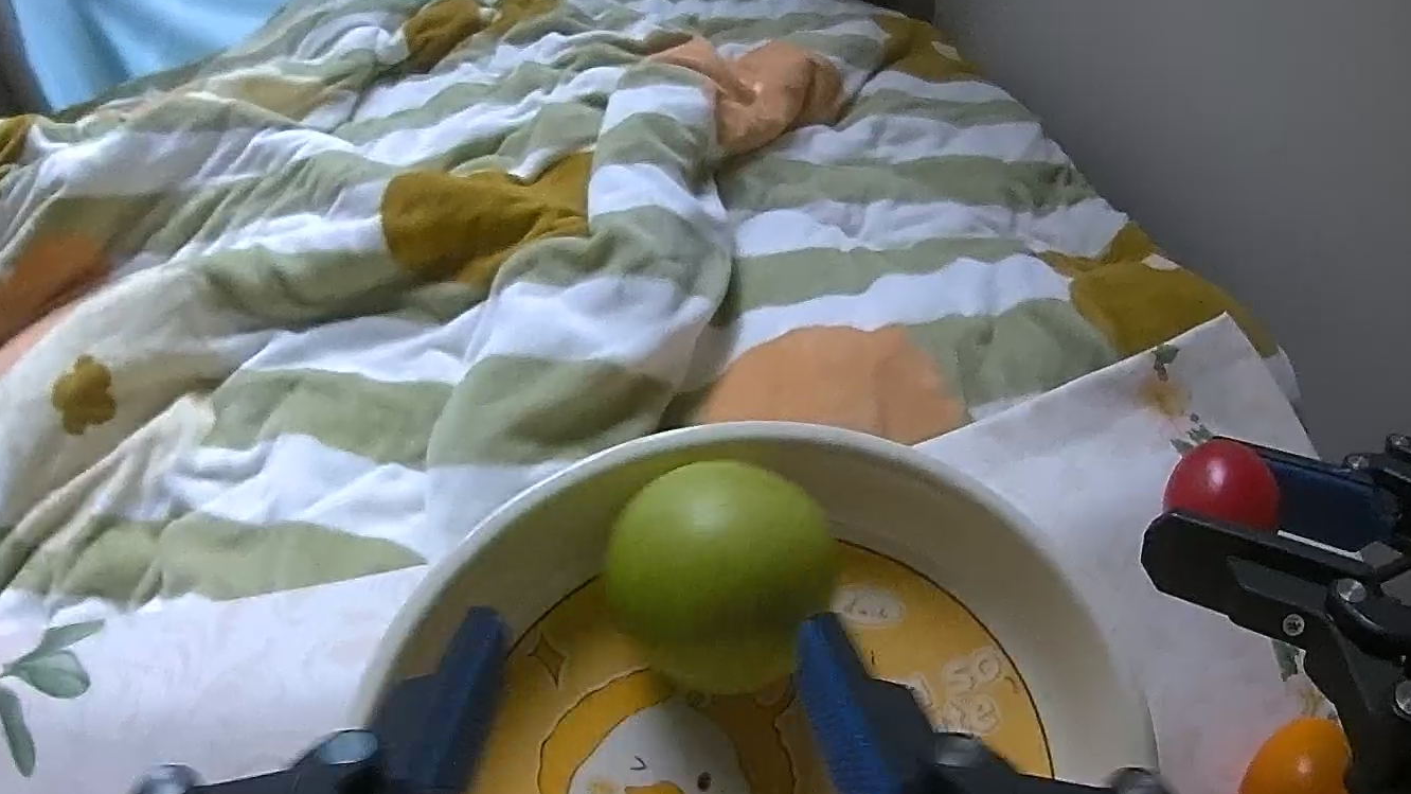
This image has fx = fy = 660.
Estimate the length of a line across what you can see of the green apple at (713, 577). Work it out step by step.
Physical size ≈ 5.2 cm
Edge pixels: (661, 675), (771, 471)
Size in pixels = sqrt((771 - 661)^2 + (675 - 471)^2) = 232 px
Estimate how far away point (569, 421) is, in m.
0.361
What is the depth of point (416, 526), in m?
0.357
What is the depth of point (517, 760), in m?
0.146
